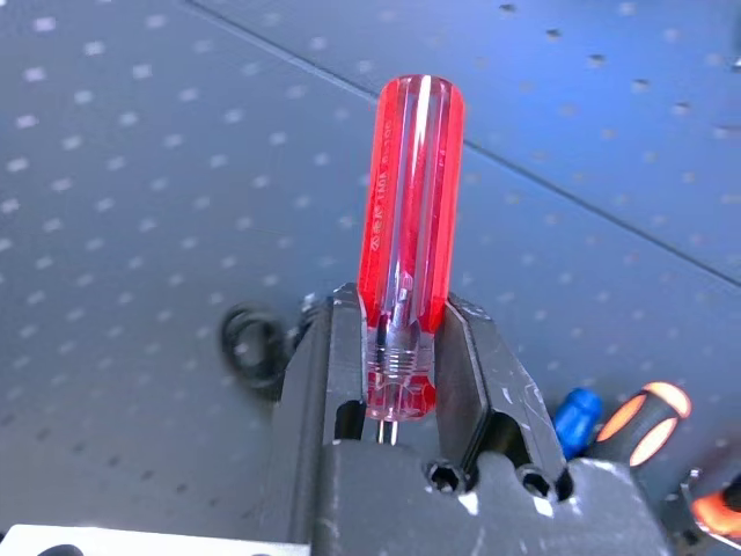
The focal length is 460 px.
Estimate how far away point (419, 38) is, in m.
0.21
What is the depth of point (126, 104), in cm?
22.9
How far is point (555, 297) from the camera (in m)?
0.25
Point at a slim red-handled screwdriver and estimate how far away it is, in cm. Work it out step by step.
Location: (411, 207)
Edges: (389, 421), (425, 76)
Apparent size = √((425 - 389)² + (421 - 76)²) = 347 px
True size ≈ 9.1 cm
Distance = focal length · true size / apparent size = 460 · 9.1 / 347 = 12.1 cm
